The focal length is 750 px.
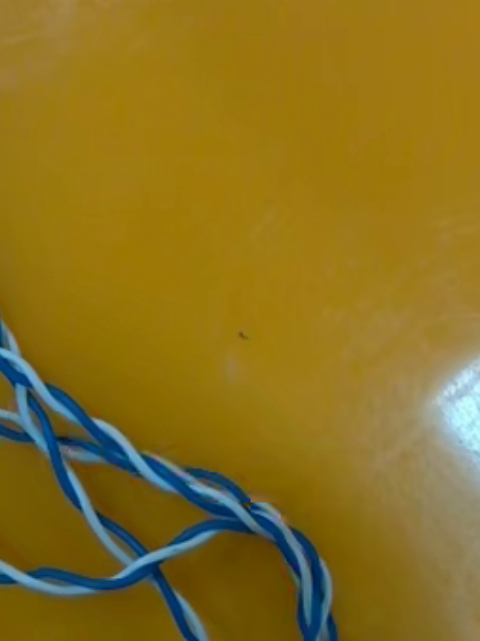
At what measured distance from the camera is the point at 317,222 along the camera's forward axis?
0.308ft

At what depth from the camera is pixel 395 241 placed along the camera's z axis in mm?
95

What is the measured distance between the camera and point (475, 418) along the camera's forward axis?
3.83 inches

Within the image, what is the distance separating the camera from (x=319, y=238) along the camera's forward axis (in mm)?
94

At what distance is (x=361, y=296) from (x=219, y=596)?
0.142 ft

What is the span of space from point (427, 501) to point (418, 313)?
0.025 meters

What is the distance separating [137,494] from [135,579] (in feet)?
0.037

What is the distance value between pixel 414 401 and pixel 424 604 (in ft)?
0.094

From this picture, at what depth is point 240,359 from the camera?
0.095 meters

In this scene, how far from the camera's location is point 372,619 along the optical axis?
0.324 ft

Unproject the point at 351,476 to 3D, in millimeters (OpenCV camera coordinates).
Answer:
(15, 21, 97)

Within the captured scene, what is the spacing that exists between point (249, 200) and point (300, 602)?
52mm

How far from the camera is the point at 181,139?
9.2 cm

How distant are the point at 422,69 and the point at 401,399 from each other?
41 millimetres

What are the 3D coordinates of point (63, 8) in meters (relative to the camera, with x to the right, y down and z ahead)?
(-0.020, -0.036, 0.089)

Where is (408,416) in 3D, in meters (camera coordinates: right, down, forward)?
(0.022, 0.013, 0.097)

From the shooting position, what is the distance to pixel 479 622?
3.96 inches

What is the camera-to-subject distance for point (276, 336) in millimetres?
95
